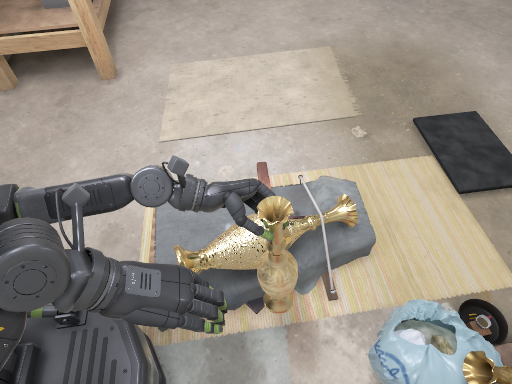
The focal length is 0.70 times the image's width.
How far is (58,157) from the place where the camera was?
4.674 feet

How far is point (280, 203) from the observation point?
2.029 ft

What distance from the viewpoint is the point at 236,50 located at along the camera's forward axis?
6.159ft

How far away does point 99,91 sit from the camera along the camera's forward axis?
1.690 meters

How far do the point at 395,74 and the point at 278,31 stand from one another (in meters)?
0.683

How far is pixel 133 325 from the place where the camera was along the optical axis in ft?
2.509

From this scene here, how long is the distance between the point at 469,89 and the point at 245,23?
120.4 cm

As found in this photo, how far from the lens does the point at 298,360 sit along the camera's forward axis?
93.1 cm

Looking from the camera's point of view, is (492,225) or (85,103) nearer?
(492,225)

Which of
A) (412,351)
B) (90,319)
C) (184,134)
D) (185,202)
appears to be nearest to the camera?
(185,202)

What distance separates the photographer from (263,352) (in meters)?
0.946

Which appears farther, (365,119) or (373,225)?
(365,119)

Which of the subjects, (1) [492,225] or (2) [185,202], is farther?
(1) [492,225]

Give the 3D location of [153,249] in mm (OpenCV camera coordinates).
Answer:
(-296, 166, 1054)

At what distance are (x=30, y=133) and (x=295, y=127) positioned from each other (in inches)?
43.40

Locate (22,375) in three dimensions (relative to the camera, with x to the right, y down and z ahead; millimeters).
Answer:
(-426, 334, 664)

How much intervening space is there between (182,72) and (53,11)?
0.635 meters

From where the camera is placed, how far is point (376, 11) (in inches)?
82.44

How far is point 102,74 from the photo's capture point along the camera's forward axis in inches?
67.86

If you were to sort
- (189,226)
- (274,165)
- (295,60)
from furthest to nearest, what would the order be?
(295,60) > (274,165) > (189,226)

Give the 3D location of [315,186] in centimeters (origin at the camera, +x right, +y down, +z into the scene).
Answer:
(19.1, -1.8, 117.3)

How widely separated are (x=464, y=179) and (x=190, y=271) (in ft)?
3.758

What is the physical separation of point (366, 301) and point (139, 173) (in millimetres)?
742
